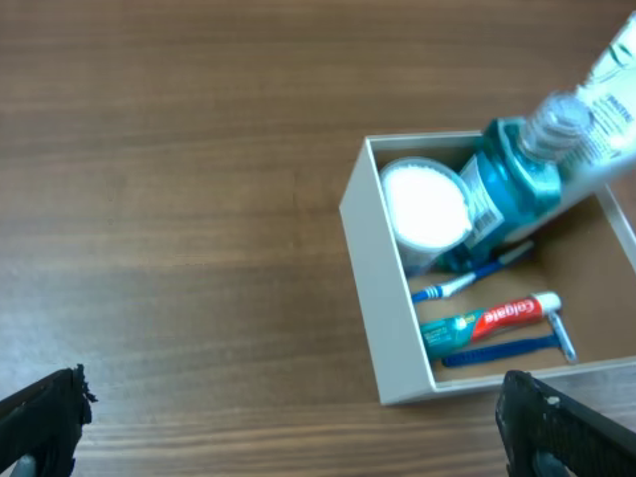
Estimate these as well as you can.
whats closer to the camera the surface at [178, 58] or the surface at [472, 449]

I'd say the surface at [472, 449].

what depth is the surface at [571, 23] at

Its depth is about 60.3 cm.

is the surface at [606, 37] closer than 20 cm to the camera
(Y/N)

N.

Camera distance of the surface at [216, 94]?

Around 45.8 cm.

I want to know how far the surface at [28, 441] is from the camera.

The camera is 7.3 cm from the surface at [28, 441].

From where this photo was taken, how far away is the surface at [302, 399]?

Somewhere near 33.5 cm.

